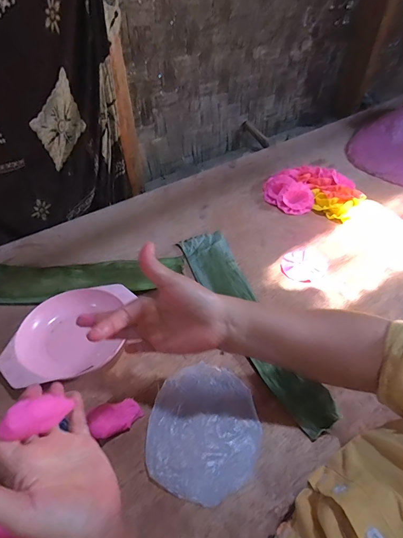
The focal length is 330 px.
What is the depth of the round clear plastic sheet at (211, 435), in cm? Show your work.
Endpoints: (204, 363), (204, 507)
True size ~ 17.5 cm
Size in pixels = 507 - 363 = 144 px
Distance = focal length * true size / size in pixels = 330 * 17.5 / 144 = 40.1 cm
